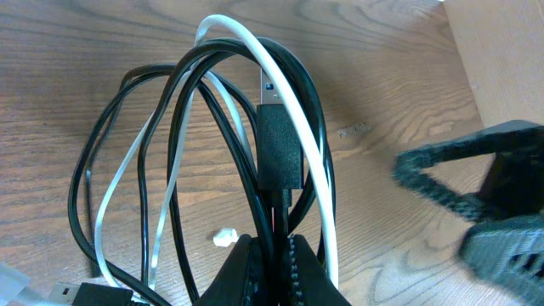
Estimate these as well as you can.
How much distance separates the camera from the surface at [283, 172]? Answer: 8.9 centimetres
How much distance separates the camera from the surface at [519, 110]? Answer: 68.0 centimetres
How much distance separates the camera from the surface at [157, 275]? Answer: 27.4 centimetres
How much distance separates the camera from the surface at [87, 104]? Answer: 27.2 centimetres
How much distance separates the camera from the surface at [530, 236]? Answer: 9.1 centimetres
